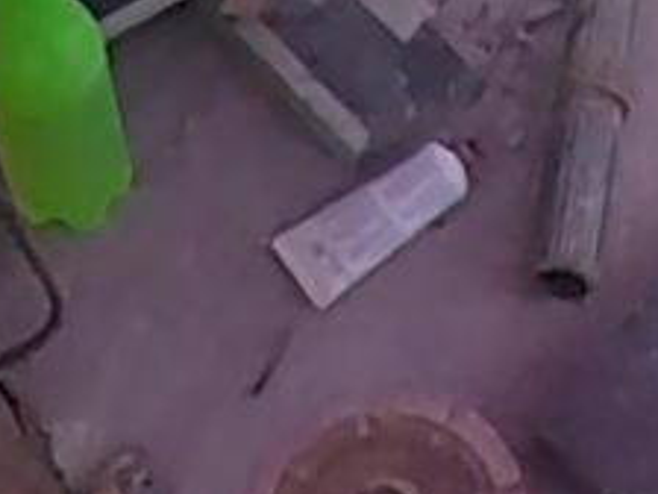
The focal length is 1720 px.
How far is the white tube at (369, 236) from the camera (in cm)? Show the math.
Edge pixels: (292, 278), (457, 156)
Real span ≈ 9.6 cm
Span in pixels = √((457 - 292)² + (278 - 156)²) = 205 px
Depth = focal length · real span / span in pixels = 1720 · 9.6 / 205 = 80.5 cm
